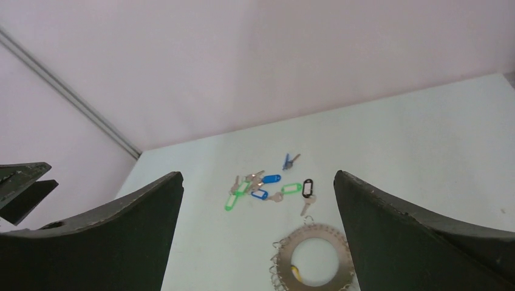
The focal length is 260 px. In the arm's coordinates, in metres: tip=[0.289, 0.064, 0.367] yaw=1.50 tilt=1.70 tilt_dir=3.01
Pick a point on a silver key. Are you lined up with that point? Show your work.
Silver key: at (310, 200)
Spot straight below the gripper: below the picture
Error right in the picture ≈ -0.055 m
Error up in the picture ≈ 0.231 m
Picture right, in the arm's axes = (cos(yaw), sin(yaw)) = (cos(1.50), sin(1.50)) = (0.071, 0.997)
Picture up, in the arm's axes = (-sin(yaw), cos(yaw)) = (-0.997, 0.071)
Move = error right × picture right + error up × picture up = -0.055 × (0.071, 0.997) + 0.231 × (-0.997, 0.071) = (-0.234, -0.038) m
New position = tip + move = (0.289, 0.064) + (-0.234, -0.038) = (0.055, 0.026) m
Distance to move = √((-0.234)² + (-0.038)²) = 0.237 m
Lined up (within 0.02 m)? 0.237 ≥ 0.02, so no
